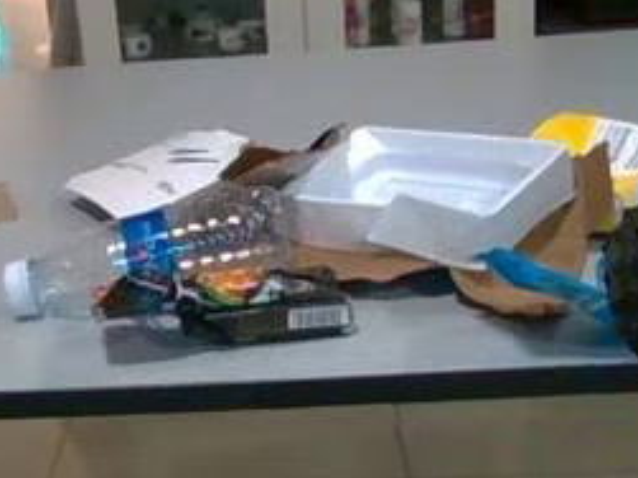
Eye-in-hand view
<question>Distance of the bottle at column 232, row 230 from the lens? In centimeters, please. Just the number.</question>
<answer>51.7</answer>
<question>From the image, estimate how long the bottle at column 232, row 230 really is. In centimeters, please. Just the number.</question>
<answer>14.7</answer>
